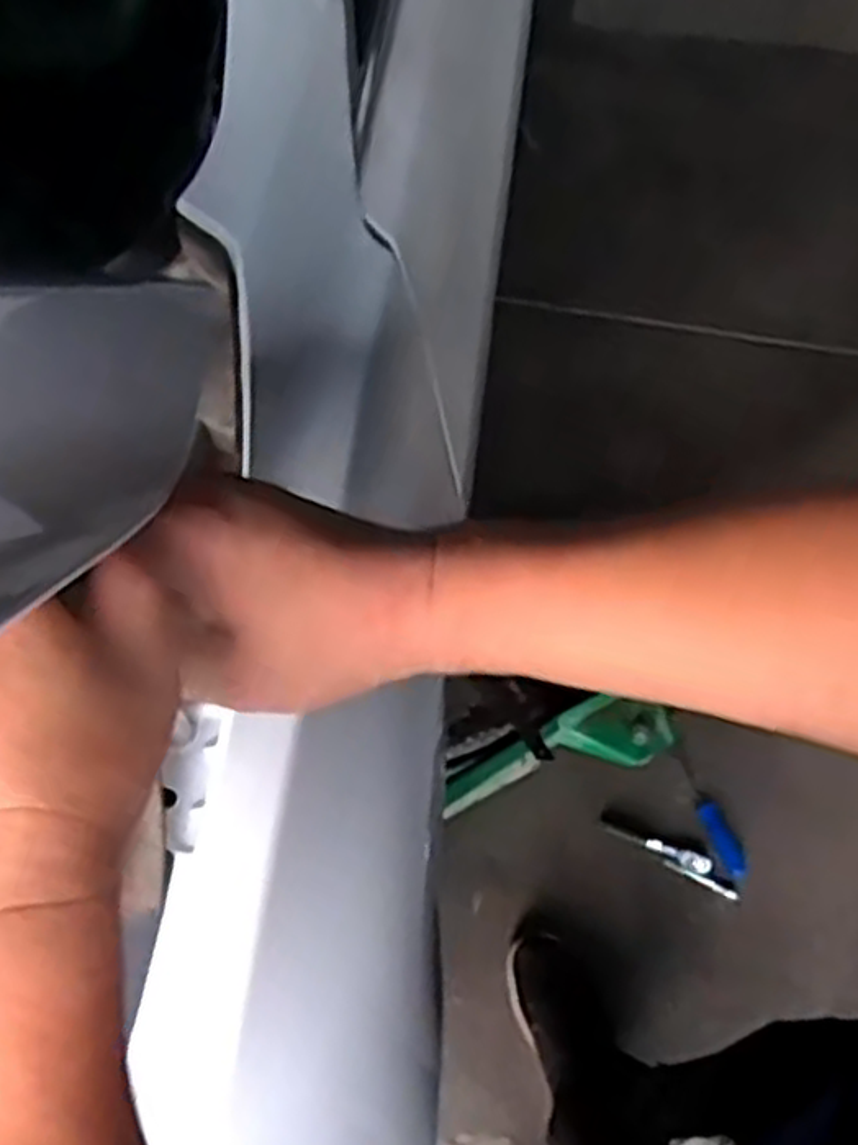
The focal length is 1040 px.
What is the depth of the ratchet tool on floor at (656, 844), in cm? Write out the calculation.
Endpoints: (599, 824), (714, 867)
Real size ≈ 16.9 cm
Size in pixels = √((714 - 599)² + (867 - 824)²) = 123 px
Distance from the camera = focal length × real size / size in pixels = 1040 × 16.9 / 123 = 142.9 cm
